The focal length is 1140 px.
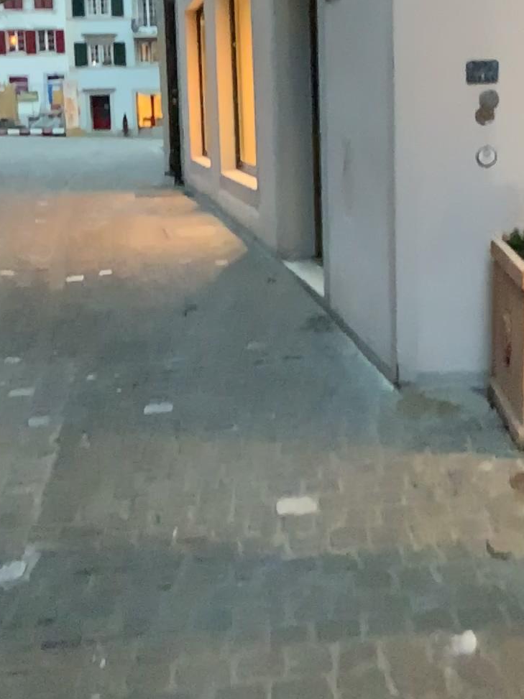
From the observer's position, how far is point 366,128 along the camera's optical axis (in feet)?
13.4

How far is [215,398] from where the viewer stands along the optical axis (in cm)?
402

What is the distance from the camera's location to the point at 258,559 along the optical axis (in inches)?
110

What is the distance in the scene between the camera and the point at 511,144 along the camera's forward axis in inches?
152

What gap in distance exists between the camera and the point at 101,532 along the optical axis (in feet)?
9.86

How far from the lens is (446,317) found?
13.0ft

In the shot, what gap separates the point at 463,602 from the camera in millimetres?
2532

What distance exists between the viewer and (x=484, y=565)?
2.70 metres

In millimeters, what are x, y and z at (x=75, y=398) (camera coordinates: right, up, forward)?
(-658, -168, 4093)

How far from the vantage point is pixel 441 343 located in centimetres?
397
